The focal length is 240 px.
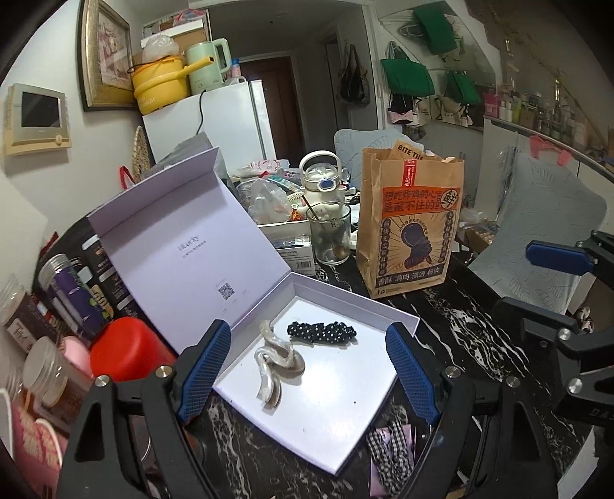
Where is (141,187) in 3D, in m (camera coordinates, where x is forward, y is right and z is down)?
(0.247, -0.219, -0.096)

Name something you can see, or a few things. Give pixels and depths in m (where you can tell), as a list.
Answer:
- pearly wavy hair clip (274,365)
- brown paper bag (410,225): 0.318 m
- black dotted hair clip (321,332): 0.329 m
- kettle-shaped bottle (321,184): 0.478 m
- white gift box (398,319)
- red canister (123,349): 0.182 m

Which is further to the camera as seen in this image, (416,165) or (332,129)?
(332,129)

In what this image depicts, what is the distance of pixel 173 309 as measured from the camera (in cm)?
27.3

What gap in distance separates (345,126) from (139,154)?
8.925 feet

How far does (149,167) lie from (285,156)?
11.206 ft

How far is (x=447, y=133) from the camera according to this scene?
1.727 metres

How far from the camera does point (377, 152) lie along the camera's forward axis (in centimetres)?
30.2

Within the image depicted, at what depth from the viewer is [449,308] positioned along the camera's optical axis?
347 mm

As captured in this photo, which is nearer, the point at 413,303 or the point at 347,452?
the point at 347,452

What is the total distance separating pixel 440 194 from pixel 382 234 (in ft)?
0.350

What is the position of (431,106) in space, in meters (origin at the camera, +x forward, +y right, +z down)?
(1.651, 1.188, -1.460)

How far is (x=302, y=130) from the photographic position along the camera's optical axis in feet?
11.419

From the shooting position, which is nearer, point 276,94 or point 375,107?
point 375,107

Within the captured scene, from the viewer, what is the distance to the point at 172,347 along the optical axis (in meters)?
0.263

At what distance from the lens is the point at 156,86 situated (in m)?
0.563

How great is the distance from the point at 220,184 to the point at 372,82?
1.884m

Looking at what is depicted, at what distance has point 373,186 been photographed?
294 millimetres
